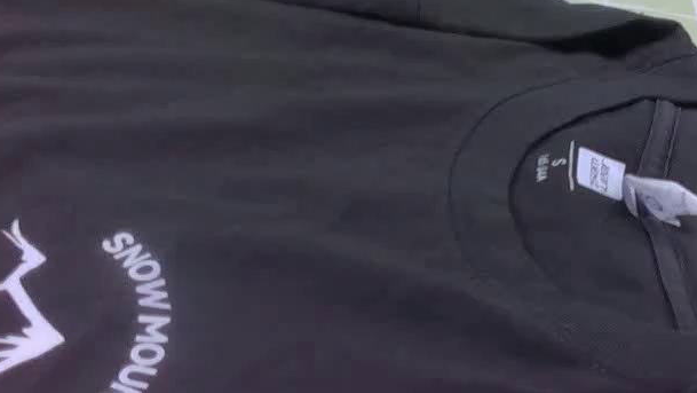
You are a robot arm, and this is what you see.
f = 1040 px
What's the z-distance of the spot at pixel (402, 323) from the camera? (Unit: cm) 31.8 cm
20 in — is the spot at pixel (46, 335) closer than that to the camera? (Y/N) Y
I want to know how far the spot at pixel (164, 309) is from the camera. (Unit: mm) 317 mm
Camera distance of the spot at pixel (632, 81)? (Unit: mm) 441 mm
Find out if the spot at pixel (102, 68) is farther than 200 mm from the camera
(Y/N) Y
